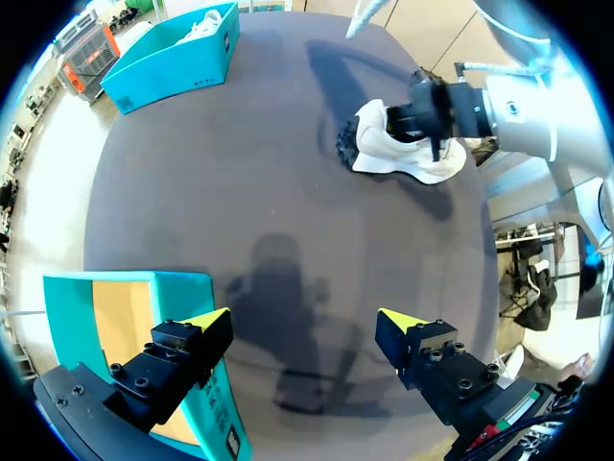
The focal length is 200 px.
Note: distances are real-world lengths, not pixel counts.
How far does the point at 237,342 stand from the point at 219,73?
1.680ft

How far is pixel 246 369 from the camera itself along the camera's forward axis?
246mm

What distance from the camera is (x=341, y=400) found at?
25.1 centimetres

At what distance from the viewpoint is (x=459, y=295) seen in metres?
0.314

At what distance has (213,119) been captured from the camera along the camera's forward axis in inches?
12.41

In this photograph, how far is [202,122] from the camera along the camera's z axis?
1.023 ft

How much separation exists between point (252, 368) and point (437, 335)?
0.905 feet

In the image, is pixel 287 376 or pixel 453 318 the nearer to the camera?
pixel 287 376

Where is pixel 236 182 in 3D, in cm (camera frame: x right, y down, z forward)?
(-10.8, -8.1, 29.7)

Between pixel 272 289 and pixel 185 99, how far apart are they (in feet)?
1.447

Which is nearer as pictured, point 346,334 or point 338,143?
point 346,334

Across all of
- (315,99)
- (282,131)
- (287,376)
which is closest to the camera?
(287,376)

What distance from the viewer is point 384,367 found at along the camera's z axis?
0.890ft

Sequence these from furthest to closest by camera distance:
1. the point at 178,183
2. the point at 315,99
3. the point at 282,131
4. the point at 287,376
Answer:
1. the point at 315,99
2. the point at 282,131
3. the point at 178,183
4. the point at 287,376

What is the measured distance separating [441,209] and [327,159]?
0.249 m

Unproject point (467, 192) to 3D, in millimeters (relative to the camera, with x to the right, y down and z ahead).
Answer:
(389, -101, 364)

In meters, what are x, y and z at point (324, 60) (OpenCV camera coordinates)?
(0.051, -0.460, 0.390)

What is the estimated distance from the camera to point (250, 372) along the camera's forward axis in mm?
246

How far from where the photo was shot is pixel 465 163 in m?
0.384

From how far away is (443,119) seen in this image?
146 mm

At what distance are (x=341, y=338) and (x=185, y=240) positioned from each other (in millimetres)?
277

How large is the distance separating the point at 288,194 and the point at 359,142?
133 millimetres

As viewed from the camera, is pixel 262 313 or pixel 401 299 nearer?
pixel 262 313
